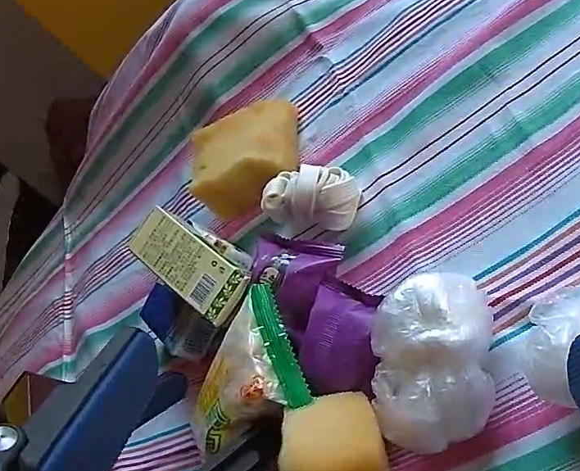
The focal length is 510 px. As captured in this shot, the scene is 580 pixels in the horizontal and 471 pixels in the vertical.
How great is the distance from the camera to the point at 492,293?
19.1 cm

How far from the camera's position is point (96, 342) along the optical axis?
38.8 centimetres

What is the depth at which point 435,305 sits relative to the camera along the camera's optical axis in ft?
0.548

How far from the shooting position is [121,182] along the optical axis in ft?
1.491

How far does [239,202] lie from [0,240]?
90.0 cm

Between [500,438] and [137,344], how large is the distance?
5.36 inches

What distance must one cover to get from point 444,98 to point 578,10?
0.284 feet

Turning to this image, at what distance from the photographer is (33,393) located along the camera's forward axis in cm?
33.7

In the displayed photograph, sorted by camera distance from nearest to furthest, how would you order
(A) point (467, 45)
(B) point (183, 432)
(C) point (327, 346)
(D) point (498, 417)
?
(D) point (498, 417) < (C) point (327, 346) < (A) point (467, 45) < (B) point (183, 432)

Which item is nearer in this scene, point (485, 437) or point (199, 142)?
point (485, 437)

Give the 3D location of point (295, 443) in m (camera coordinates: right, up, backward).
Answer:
(0.000, -0.069, -0.156)

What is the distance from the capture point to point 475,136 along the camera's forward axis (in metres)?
0.226

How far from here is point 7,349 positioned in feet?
1.883

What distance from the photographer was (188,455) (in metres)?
0.277

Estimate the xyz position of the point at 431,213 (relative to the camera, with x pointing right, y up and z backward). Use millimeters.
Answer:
(66, 10, -228)

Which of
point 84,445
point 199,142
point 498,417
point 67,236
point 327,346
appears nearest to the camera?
point 84,445

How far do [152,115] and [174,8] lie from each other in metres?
0.099

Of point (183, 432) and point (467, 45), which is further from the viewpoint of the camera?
point (183, 432)

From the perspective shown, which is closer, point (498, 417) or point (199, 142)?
point (498, 417)

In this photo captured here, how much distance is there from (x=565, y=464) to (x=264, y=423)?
0.393 feet

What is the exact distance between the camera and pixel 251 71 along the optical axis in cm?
36.1

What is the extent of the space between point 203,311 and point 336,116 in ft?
0.458

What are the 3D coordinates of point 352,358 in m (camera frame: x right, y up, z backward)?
(0.024, -0.048, -0.193)
